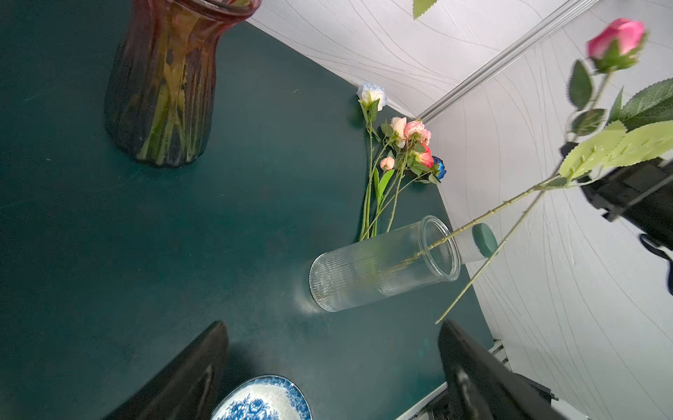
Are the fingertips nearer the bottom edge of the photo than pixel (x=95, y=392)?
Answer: No.
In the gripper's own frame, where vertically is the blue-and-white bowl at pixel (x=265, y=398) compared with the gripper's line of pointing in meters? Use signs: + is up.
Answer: -0.200
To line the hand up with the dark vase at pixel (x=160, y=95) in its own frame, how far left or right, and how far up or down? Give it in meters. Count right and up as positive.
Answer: -0.164, 0.073
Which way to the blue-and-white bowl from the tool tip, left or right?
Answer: left
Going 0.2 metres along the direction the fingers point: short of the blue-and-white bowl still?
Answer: No.
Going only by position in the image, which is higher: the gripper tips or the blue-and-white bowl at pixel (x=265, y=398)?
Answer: The gripper tips.
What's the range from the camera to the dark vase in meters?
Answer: 0.223
